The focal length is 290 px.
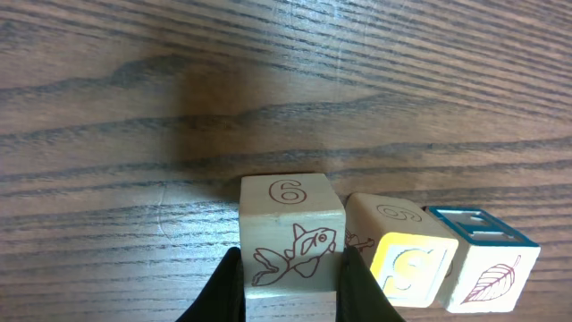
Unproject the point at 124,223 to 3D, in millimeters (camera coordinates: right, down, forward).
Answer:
(-62, 23, 110)

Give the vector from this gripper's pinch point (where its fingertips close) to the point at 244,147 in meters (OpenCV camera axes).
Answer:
(-0.015, -0.039, 0.011)

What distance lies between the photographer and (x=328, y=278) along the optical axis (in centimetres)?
8.9

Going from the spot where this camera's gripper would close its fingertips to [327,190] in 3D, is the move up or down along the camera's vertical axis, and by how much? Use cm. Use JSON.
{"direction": "up", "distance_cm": 2.4}

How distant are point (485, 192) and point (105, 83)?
0.158m

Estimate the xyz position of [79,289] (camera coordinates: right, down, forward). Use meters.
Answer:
(-0.084, 0.051, 0.116)

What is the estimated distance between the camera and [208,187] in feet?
0.360

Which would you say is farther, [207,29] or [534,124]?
[534,124]

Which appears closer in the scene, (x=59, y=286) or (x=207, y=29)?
(x=207, y=29)

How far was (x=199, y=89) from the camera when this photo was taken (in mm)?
98

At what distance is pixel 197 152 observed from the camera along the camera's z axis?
105 mm

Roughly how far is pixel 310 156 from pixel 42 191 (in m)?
0.097

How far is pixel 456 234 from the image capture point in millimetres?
108

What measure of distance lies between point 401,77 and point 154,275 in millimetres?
125

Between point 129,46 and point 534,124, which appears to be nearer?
point 129,46

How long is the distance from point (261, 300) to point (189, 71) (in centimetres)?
10.2

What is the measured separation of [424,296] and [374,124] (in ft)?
0.209

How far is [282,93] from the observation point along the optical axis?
10.3 centimetres

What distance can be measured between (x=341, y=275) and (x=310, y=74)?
6.6cm

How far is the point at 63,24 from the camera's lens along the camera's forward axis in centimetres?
8.6

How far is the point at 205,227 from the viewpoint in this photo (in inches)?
4.53

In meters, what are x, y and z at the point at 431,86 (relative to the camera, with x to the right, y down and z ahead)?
(0.055, -0.029, 0.110)

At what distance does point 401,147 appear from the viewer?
116 mm

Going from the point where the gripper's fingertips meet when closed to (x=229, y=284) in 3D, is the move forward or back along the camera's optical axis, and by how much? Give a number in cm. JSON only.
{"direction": "back", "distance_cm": 2.4}

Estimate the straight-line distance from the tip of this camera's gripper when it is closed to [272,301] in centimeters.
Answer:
4.8
